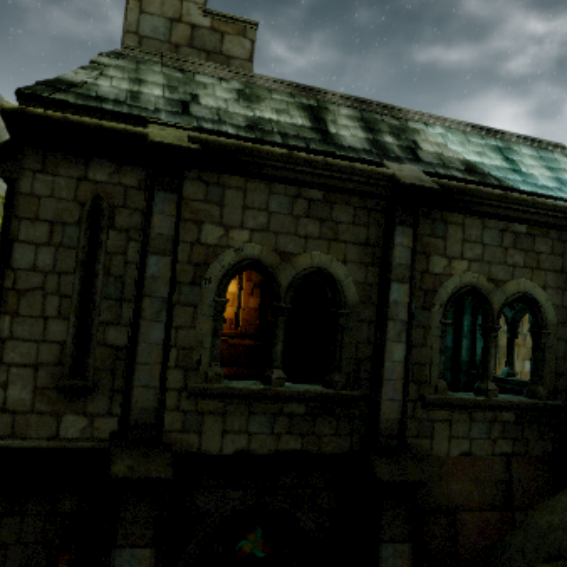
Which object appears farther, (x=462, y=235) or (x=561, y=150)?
(x=561, y=150)

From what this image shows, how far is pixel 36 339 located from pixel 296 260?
12.3 feet

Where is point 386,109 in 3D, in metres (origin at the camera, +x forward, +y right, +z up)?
(10.13, 1.90, 3.25)

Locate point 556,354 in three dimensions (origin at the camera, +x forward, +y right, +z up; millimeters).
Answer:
(9683, 4731, -1237)

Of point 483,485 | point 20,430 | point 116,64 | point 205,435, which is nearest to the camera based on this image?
point 20,430

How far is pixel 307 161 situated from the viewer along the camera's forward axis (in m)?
7.85

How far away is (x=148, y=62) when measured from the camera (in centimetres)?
847

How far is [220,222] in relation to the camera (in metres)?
7.62

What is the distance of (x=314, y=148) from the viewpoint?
831cm

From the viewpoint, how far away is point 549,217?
31.6 feet

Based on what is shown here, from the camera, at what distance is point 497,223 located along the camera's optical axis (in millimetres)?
9325

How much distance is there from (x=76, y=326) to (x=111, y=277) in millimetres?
797

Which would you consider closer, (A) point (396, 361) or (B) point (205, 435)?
(B) point (205, 435)

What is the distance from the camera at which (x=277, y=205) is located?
26.1 ft

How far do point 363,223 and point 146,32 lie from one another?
4.83m

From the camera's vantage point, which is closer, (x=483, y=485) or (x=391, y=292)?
(x=391, y=292)

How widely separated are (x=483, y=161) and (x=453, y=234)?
199cm

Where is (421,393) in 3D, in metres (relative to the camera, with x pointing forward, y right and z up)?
(8.70, 2.18, -1.74)

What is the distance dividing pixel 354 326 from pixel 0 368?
16.4 ft

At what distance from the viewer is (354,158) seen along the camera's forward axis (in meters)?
8.89

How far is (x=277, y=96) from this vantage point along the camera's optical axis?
913 centimetres

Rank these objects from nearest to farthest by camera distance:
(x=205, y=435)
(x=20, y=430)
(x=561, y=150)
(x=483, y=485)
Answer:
(x=20, y=430), (x=205, y=435), (x=483, y=485), (x=561, y=150)

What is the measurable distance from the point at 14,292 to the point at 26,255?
0.50m
